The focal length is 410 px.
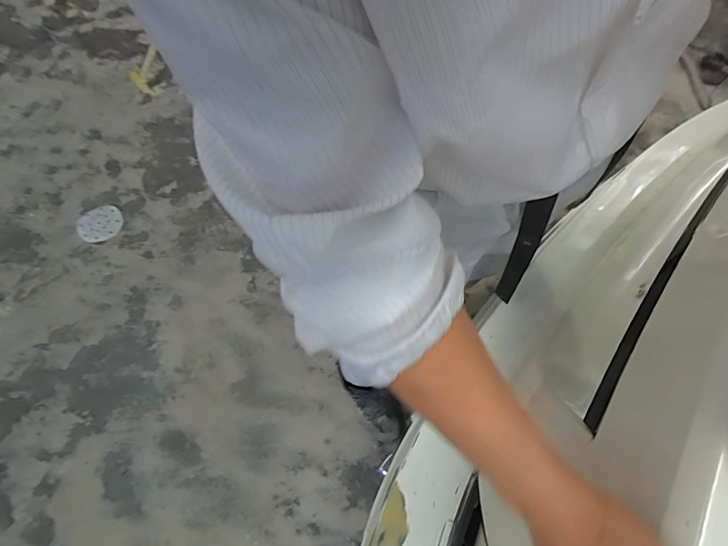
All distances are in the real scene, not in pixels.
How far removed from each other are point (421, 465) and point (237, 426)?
0.80 metres

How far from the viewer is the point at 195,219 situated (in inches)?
60.25

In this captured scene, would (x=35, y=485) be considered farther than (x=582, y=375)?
Yes

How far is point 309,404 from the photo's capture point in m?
1.25

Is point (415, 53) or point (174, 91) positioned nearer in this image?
point (415, 53)

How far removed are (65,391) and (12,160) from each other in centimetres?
95.7

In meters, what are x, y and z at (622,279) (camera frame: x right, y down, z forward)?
(0.401, 0.010, 0.594)

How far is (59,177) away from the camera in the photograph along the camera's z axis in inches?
64.40

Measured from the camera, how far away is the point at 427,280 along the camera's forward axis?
25.3 cm

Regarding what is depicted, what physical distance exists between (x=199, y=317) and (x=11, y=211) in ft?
2.87

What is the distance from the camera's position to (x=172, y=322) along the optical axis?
1.37m

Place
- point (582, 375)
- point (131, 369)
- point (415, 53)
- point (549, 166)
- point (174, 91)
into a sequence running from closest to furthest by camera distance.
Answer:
point (415, 53), point (549, 166), point (582, 375), point (131, 369), point (174, 91)

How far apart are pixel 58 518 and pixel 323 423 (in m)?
0.74

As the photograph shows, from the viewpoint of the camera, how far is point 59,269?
1.49m

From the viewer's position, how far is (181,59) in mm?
195

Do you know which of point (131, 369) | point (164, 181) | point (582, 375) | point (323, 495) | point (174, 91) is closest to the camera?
point (582, 375)

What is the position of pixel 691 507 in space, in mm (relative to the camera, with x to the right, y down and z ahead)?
(212, 152, 243)

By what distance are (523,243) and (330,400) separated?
34.76 inches

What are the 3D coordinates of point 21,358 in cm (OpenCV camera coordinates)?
(-104.1, 26.2, 137.7)

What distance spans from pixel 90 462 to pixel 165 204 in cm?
84.8

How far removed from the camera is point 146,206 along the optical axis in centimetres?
155.7

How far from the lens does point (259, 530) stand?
3.697ft

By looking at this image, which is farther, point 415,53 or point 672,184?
point 672,184
